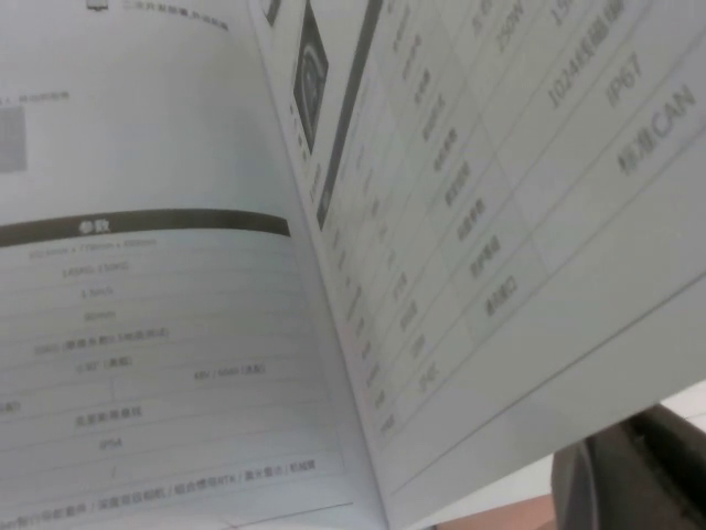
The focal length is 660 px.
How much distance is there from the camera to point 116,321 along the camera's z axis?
19.9 centimetres

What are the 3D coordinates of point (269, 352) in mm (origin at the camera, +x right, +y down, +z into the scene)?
(-25, 25, 209)

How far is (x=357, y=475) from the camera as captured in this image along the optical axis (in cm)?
20.0

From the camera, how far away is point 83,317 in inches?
7.75

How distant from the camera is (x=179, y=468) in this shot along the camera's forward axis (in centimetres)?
18.4

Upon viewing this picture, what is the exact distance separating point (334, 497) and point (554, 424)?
4.03 inches

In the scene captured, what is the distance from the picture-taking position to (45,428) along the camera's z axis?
7.12 inches

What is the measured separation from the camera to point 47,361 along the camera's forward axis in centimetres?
18.9

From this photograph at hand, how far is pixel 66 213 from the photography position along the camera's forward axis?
8.38 inches

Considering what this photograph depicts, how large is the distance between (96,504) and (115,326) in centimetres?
5.0

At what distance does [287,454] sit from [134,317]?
0.061 m

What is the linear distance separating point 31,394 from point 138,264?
49mm

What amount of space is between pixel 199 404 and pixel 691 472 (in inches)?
5.47

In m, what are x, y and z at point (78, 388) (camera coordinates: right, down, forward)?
(-0.075, 0.032, 0.187)

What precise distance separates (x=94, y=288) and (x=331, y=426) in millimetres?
83

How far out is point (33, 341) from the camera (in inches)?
7.51

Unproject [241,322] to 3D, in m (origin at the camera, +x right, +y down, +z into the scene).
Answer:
(-0.034, 0.016, 0.210)

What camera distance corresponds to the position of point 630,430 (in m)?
0.095
